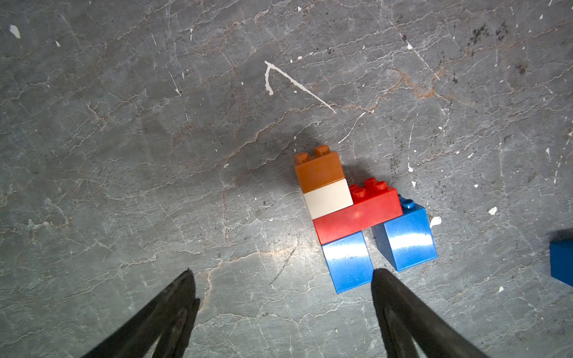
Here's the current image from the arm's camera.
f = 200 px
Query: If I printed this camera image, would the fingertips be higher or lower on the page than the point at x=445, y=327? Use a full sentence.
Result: The fingertips are higher in the camera image.
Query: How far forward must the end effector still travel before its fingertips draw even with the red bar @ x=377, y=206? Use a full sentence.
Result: Ignoring sideways offset, the red bar is ahead of the fingertips along the gripper's axis by 5.5 cm.
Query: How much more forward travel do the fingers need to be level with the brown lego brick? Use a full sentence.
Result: Depth-wise, along the approach, the brown lego brick lies in front of the fingers by 6.3 cm.
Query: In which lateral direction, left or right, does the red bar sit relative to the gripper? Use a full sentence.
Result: With the gripper as reference, the red bar sits to the right.
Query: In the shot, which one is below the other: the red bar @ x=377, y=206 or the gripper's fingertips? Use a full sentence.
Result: In the shot, the gripper's fingertips are below the red bar @ x=377, y=206.
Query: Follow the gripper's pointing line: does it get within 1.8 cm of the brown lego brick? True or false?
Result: false
